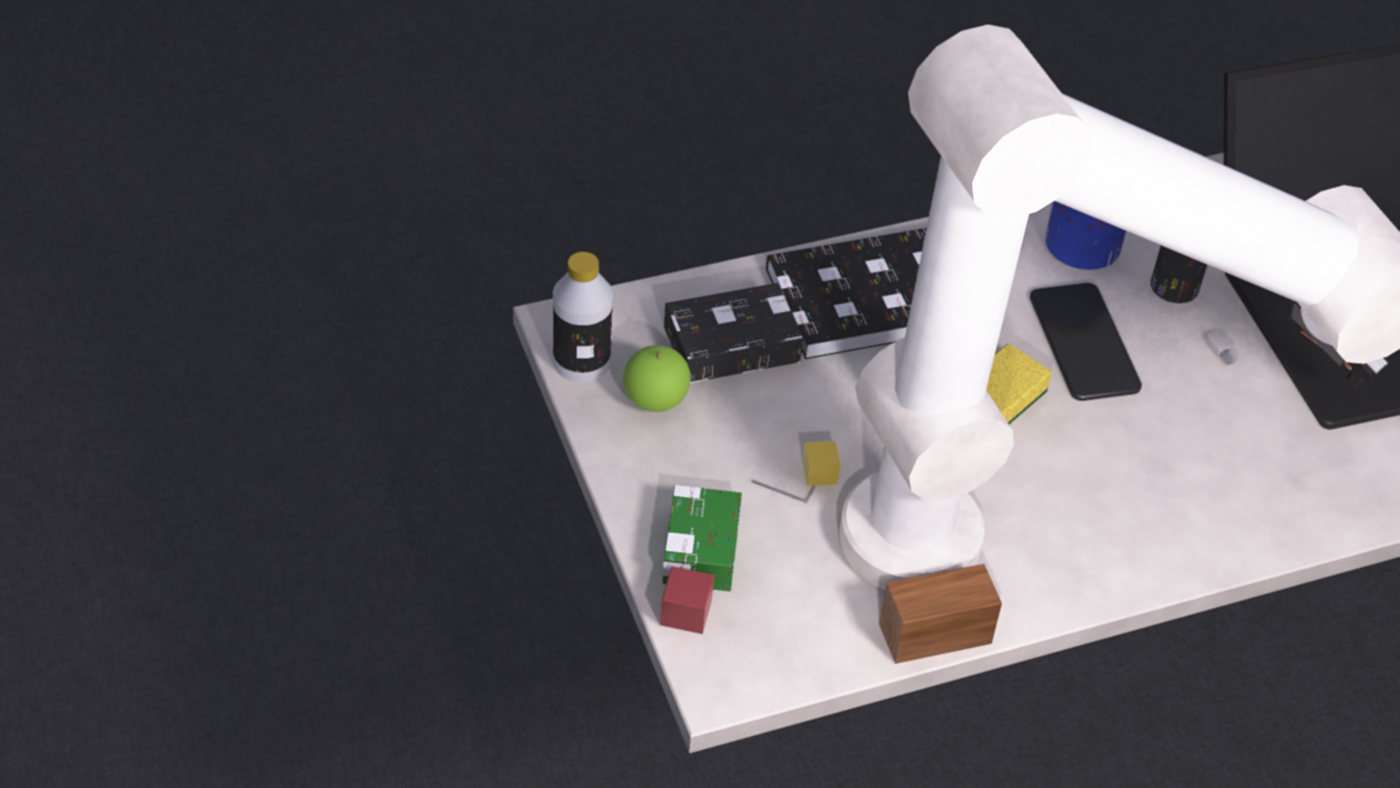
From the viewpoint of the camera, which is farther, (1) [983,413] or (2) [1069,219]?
(2) [1069,219]

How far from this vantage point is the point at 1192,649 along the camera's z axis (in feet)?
10.439

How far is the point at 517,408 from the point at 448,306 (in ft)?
0.797

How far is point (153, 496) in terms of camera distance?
327.1cm

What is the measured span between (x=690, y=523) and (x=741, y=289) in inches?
12.63

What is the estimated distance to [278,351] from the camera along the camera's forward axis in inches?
136.76

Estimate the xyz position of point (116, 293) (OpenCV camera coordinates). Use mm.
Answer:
(-922, -159, 3538)

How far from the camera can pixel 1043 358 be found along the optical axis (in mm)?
2353

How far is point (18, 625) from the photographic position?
310.8cm

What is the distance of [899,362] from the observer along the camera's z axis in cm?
202.3

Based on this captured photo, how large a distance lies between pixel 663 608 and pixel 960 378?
0.360m

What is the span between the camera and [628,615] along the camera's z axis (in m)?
3.172

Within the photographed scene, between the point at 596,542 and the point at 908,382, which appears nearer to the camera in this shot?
the point at 908,382

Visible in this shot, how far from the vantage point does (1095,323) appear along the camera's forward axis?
238.0 centimetres

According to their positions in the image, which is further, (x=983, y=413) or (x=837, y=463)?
(x=837, y=463)

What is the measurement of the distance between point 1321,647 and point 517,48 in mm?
1747

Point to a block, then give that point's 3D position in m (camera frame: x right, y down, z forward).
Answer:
(821,463), at (0.119, 0.068, 2.201)

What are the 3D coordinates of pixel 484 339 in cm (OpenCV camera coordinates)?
(-33.8, -8.6, 351.2)
